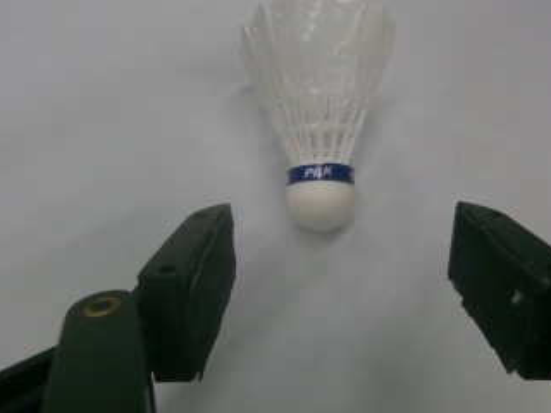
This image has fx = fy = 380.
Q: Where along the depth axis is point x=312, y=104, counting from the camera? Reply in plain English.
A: Point x=312, y=104 has a depth from the camera of 13.5 cm.
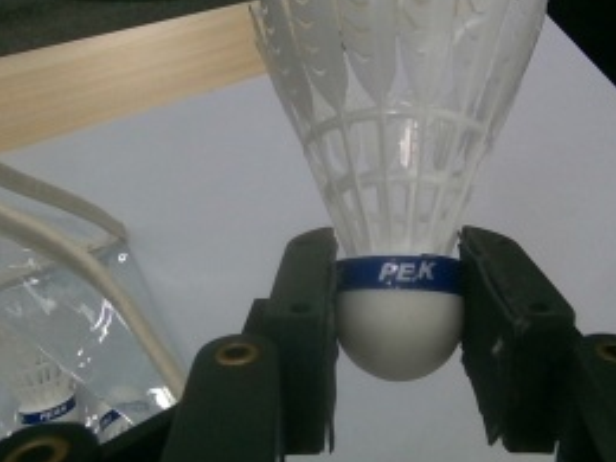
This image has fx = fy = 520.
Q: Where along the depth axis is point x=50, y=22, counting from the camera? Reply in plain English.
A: Point x=50, y=22 has a depth from the camera of 126.6 cm.
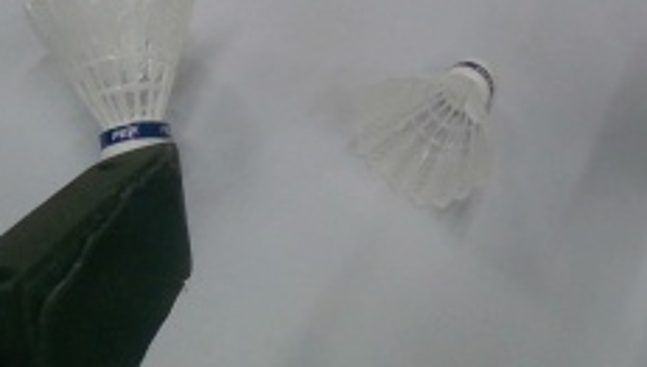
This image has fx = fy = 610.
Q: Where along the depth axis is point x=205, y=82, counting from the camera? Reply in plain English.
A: Point x=205, y=82 has a depth from the camera of 28.0 cm.
